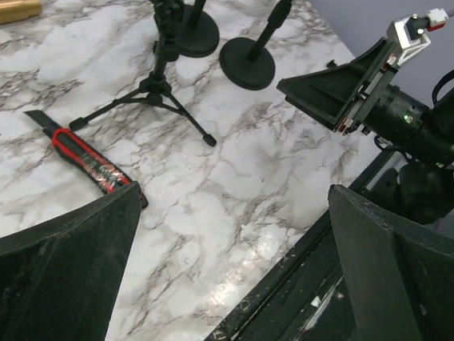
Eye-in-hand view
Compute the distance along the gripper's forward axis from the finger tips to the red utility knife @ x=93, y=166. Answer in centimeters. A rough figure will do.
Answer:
16
